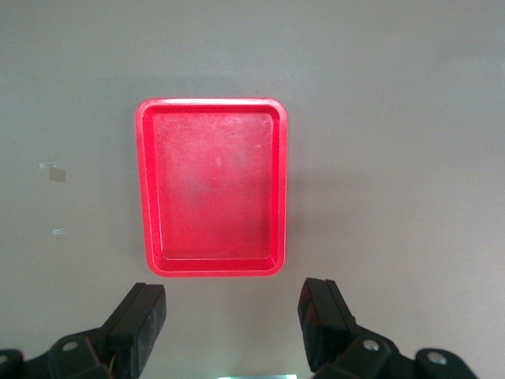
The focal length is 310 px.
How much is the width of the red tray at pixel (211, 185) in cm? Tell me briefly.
About 26.6 cm across.
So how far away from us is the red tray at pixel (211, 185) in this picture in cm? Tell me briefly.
58.0 cm, roughly.
